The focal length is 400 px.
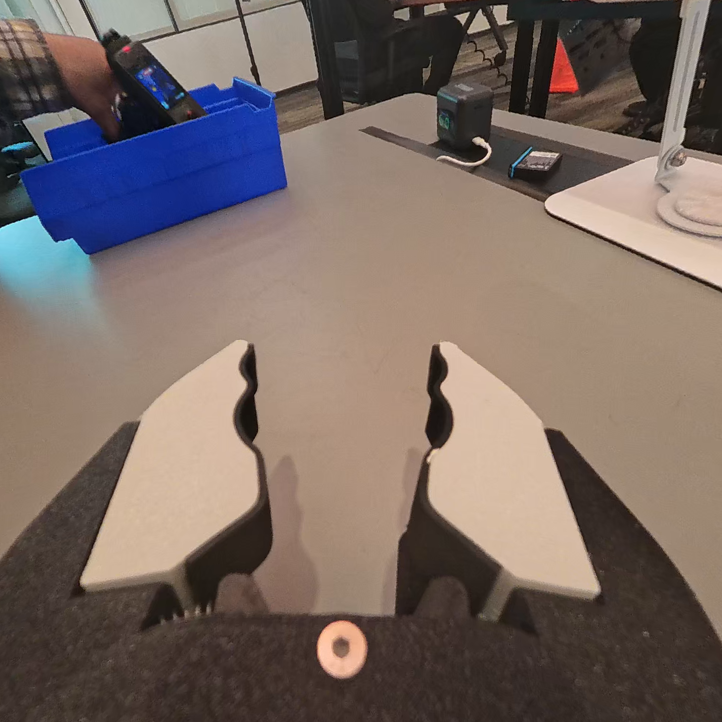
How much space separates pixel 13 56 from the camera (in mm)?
400

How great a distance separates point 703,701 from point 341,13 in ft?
8.882

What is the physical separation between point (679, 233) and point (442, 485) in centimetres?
36.2

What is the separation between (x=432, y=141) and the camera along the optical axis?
57.8cm

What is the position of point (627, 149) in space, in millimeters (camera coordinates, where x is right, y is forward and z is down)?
(290, 458, -230)

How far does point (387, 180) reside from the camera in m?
0.499

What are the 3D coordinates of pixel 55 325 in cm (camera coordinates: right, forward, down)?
(-29.5, 37.1, -3.3)

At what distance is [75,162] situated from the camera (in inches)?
15.96

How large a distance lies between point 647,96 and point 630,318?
8.345 feet

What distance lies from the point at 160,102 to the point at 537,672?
56.8cm

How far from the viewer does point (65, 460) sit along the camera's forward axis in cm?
24.9

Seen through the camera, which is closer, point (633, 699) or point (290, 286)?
point (633, 699)

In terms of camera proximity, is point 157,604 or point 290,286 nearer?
point 157,604

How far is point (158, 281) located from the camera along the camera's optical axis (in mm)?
403

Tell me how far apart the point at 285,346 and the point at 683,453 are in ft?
0.804

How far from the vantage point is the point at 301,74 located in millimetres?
4599

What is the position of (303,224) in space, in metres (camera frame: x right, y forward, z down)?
(-0.066, 0.446, -0.150)

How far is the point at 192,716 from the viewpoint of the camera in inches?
1.63

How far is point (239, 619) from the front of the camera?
0.163 ft

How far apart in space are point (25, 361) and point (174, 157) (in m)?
0.266
